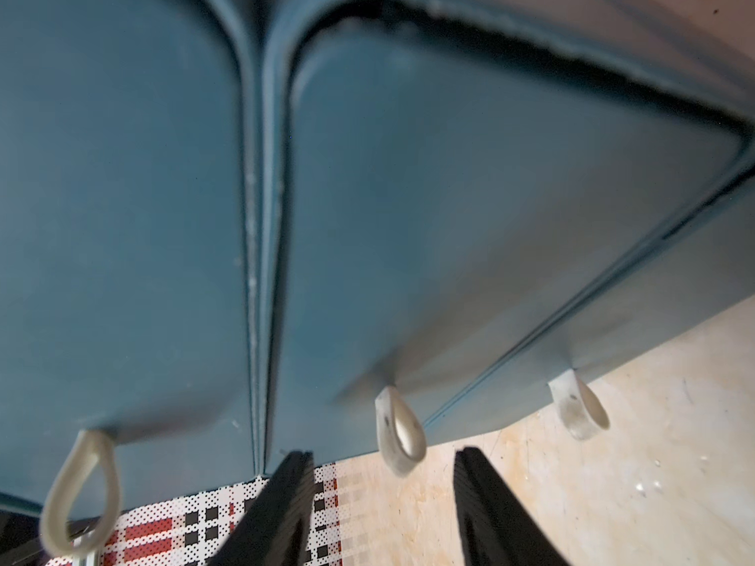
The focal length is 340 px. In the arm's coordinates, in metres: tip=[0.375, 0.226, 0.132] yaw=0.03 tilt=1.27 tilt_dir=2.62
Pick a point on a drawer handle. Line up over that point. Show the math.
Drawer handle: pixel (400, 436)
Going straight down, the gripper lands at: (578, 442)
Gap right in the picture ~ 0.000 m
Gap up in the picture ~ 0.010 m
Picture right, in the arm's axes = (cos(yaw), sin(yaw)) = (cos(0.03), sin(0.03)) = (1.000, 0.030)
Picture up, in the arm's axes = (-sin(yaw), cos(yaw)) = (-0.030, 1.000)
Move = gap right * picture right + gap up * picture up = 0.000 * (1.000, 0.030) + 0.010 * (-0.030, 1.000) = (0.000, 0.010) m
New position = tip + move = (0.375, 0.226) + (0.000, 0.010) = (0.375, 0.236) m
Length of the move = sqrt(0.000**2 + 0.010**2) = 0.010 m
Lined up before the move (within 0.02 m)? 0.010 < 0.02, so yes
